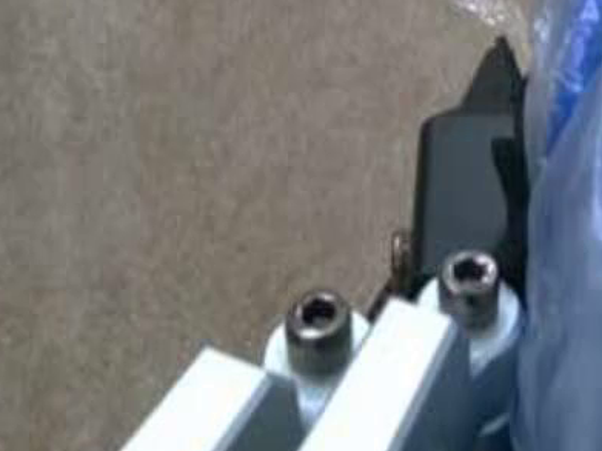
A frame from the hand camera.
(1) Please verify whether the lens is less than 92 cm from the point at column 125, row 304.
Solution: yes
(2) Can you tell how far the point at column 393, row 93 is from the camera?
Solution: approximately 61.7 cm
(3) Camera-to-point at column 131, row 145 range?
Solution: approximately 55.4 cm
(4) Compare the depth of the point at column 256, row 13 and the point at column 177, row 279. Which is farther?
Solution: the point at column 256, row 13
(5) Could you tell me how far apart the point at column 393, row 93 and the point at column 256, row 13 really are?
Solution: approximately 12.8 cm
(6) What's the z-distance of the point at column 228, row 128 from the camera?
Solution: approximately 57.4 cm
